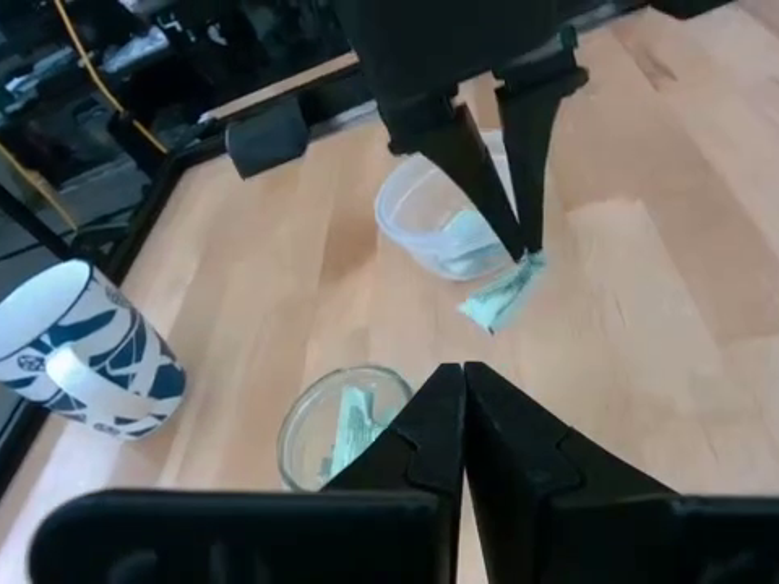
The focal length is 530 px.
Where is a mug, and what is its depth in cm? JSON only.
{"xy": [64, 343], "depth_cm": 29.0}
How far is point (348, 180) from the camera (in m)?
0.490
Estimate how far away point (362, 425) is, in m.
0.251
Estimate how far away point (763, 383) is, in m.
0.228
